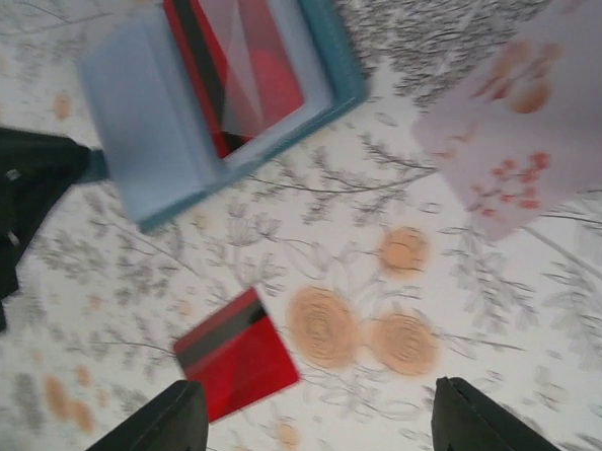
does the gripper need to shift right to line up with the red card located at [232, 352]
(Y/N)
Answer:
N
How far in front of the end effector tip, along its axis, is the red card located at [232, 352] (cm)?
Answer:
11.8 cm
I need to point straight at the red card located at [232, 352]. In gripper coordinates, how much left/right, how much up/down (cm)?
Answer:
5.1 cm to the left, 8.3 cm down
